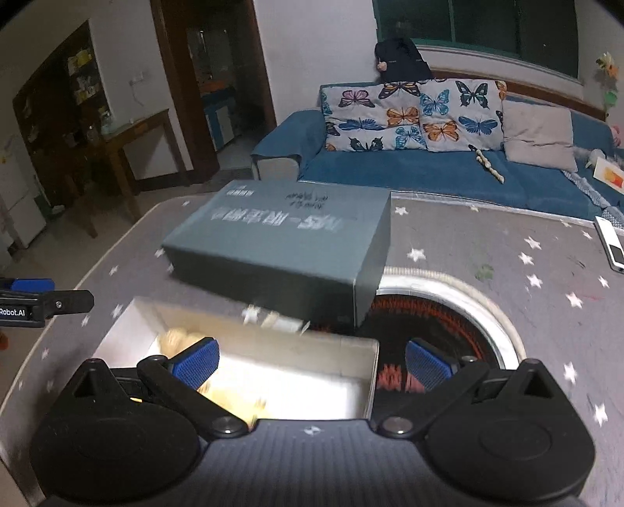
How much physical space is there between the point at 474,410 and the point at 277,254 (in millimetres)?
271

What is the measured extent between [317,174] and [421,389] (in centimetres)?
126.1

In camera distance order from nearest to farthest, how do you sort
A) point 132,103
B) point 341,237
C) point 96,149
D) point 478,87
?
point 341,237
point 478,87
point 96,149
point 132,103

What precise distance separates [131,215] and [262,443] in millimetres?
2727

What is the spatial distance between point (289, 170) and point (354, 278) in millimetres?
1134

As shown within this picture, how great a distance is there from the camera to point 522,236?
376mm

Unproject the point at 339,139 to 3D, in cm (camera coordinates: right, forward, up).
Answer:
(16.0, 155.6, 75.8)

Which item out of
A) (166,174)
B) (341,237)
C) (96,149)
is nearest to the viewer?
(341,237)

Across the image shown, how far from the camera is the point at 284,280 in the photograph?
30.2 cm

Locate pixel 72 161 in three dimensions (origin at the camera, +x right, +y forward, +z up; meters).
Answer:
(-1.821, 1.534, 0.833)

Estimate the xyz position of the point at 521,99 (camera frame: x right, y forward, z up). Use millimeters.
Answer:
(1359, 1266, 1114)

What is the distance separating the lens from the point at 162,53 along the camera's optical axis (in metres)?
1.594

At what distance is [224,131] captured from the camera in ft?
9.813

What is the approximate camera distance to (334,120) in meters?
1.578

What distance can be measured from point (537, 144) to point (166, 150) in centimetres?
288.7

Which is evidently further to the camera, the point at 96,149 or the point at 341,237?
the point at 96,149

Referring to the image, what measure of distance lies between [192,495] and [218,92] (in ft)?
11.564

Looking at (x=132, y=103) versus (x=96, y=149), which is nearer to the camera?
(x=96, y=149)

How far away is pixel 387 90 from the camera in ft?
4.648

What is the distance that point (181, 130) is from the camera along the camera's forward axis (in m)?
2.089

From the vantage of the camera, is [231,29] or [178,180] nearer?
[178,180]

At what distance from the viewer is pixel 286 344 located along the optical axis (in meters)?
0.250

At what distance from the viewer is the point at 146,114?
1.995m
